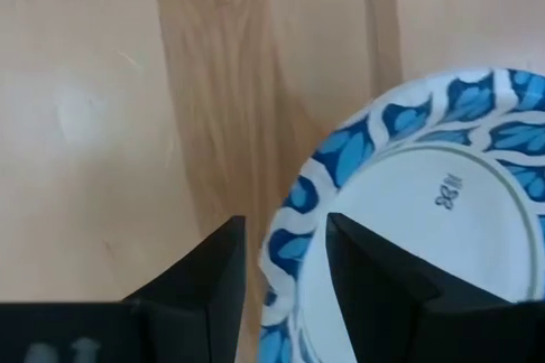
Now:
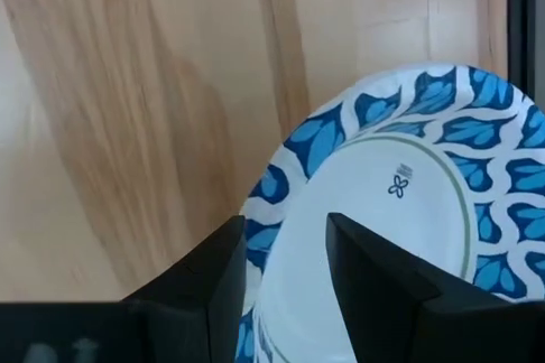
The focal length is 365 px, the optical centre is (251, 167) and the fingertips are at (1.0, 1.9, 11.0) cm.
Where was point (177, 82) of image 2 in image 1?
[290, 116]
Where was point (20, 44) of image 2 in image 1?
[170, 80]
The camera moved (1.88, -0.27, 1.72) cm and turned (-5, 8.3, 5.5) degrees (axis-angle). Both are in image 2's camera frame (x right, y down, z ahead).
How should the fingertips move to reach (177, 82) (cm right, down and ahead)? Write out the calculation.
Same point in image 1: (290, 116)
Lens distortion: small
With the camera's turn undone = (290, 116) rotated by (5, -8.3, -5.5) degrees = (231, 82)
Disparity in x = 231 - 177 = 54 px
Pixels from centre = 231 - 251 = -20 px
Depth = (focal length · move right - pixels from centre · move ahead) / disparity = (365 · 1.88 - (-20) · 1.72) / 54 = (686.2 - (-34.4)) / 54 = 720.6 / 54 = 13.3 cm
Right of the camera = (x - centre x) · depth / focal length = (177 - 251) · 13.3 / 365 = -2.7 cm
Down from the camera = (y - centre y) · depth / focal length = (82 - 167) · 13.3 / 365 = -3.1 cm
Offset = (right, down, depth) - fingertips = (-2.7, -3.1, 13.3) - (1.0, 1.9, 11.0) = (-3.7, -5.0, 2.3) cm
Between the fingers? no
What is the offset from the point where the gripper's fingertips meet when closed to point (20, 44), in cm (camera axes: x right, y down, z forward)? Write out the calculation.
Same point in image 1: (170, 80)
Lens distortion: small
With the camera's turn undone = (170, 80) rotated by (5, -8.3, -5.5) degrees = (99, 52)
Disparity in x = 99 - 20 = 79 px
Pixels from centre = 99 - 251 = -152 px
Depth = (focal length · move right - pixels from centre · move ahead) / disparity = (365 · 1.88 - (-152) · 1.72) / 79 = (686.2 - (-261.44)) / 79 = 947.64 / 79 = 12.0 cm
Right of the camera = (x - centre x) · depth / focal length = (20 - 251) · 12.0 / 365 = -7.6 cm
Down from the camera = (y - centre y) · depth / focal length = (44 - 167) · 12.0 / 365 = -4.0 cm
Offset = (right, down, depth) - fingertips = (-7.6, -4.0, 12.0) - (1.0, 1.9, 11.0) = (-8.6, -5.9, 1.0) cm
Between the fingers? no
